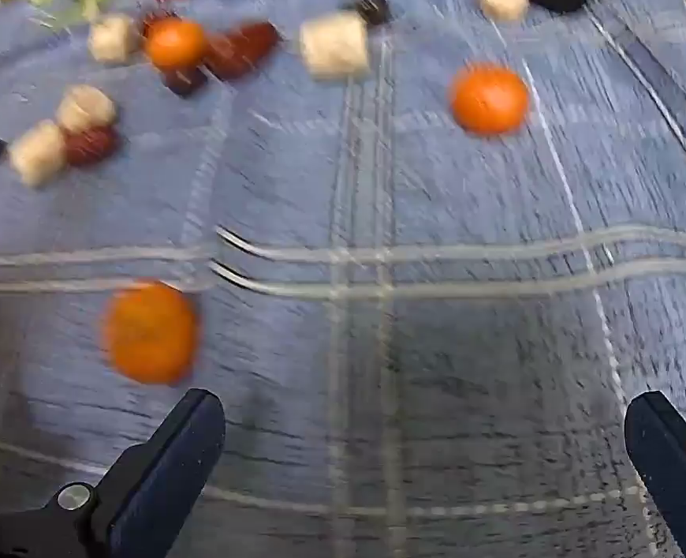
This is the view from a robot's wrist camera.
**Camera-to-spot at (466,513) range?
[A] 121 mm
[B] 24 mm
[C] 41 mm
[D] 70 mm**
[A] 121 mm

**What's the range from the camera to the spot at (374,310)?
[A] 24 mm
[B] 45 mm
[C] 160 mm
[D] 84 mm**
[C] 160 mm

**The spot at (403,110) and the spot at (131,326): which is further from the camera?
[A] the spot at (403,110)
[B] the spot at (131,326)**
[A] the spot at (403,110)

**How far do you reckon the spot at (643,277) is from the spot at (403,110)?
[A] 128 mm
[B] 274 mm**
[A] 128 mm

